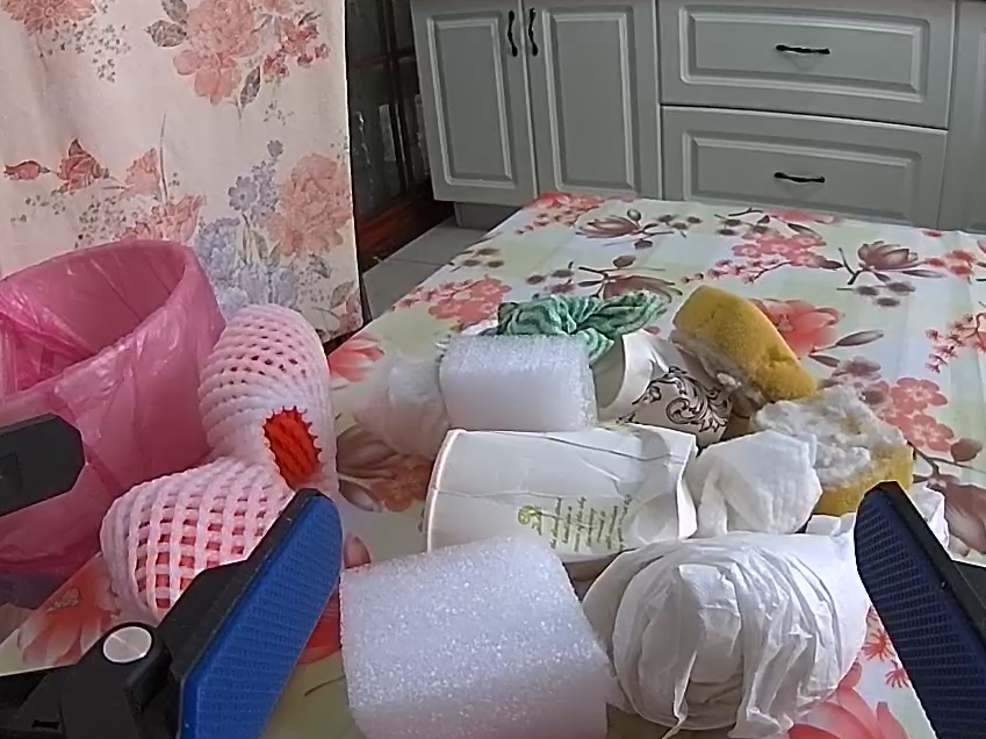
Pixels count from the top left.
(1) What length does the yellow sponge at 721,330 have, in cm? Round it.
Solution: 7 cm
(2) What's the grasp width for the yellow sponge at 721,330, in cm? Round it.
Solution: 3 cm
(3) Work out how far the yellow sponge at 721,330 is from the pink bag at 128,356. I need it in cm. Round it.
Solution: 29 cm
